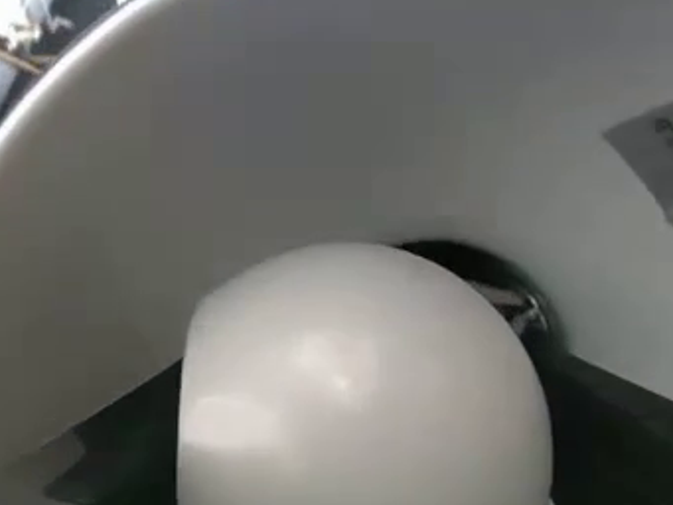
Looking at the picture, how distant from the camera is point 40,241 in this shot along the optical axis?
0.099 metres

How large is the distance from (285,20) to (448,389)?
0.060m

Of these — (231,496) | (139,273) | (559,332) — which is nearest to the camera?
(231,496)

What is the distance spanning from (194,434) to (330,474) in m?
0.017

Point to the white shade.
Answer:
[360, 93]

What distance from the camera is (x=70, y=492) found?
0.198ft

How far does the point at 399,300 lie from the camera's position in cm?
8.5

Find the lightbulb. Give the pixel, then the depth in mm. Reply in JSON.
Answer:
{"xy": [360, 407], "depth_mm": 77}

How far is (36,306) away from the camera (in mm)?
103

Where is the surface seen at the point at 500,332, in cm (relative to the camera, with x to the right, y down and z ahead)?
(2.3, 1.1, 9.0)

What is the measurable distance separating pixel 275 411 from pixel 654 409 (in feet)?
0.153

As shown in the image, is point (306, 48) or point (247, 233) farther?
point (247, 233)

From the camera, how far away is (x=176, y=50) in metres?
0.095

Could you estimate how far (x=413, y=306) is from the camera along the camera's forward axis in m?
0.085

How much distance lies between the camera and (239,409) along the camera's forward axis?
77 millimetres

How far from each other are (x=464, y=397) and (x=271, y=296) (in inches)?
1.13

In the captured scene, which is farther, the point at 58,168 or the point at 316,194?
the point at 316,194

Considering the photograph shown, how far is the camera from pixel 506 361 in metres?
0.087

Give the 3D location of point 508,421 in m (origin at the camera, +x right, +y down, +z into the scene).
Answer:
(0.023, 0.022, 0.083)
